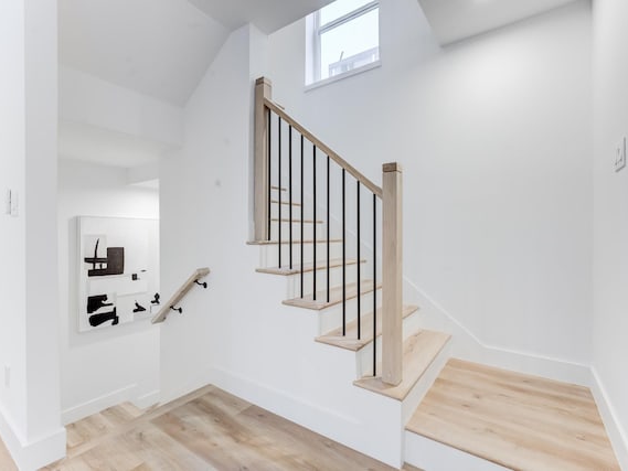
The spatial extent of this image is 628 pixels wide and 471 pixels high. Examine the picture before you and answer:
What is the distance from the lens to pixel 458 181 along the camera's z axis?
2410 millimetres

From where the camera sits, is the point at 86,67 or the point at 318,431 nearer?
the point at 318,431

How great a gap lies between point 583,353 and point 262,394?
6.80 ft

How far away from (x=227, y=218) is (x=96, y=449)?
1507 millimetres

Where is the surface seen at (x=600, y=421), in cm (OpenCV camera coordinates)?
(149, 97, 160)

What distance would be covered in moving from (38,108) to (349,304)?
1977mm

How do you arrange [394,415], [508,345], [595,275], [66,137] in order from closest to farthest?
[394,415], [595,275], [508,345], [66,137]

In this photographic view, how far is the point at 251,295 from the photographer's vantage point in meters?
2.22

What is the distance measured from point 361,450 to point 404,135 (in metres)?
2.28

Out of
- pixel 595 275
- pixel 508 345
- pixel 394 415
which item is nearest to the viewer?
pixel 394 415

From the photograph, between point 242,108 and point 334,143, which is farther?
point 334,143

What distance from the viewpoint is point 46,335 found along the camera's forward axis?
1.60m

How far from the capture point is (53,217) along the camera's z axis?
1.63m

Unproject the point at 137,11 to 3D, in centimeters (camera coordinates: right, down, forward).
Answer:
(-115, -146, 215)

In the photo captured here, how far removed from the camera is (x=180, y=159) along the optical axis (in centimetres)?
289

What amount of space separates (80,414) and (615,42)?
17.4 ft

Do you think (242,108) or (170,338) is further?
(170,338)

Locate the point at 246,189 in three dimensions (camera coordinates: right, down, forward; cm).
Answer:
(-48, -34, 234)

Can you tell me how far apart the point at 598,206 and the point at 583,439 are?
1.24 m

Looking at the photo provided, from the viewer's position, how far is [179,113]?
9.25ft

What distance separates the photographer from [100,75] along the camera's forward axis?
2.33 meters

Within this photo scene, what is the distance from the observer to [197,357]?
261cm

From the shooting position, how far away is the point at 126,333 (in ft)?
13.1
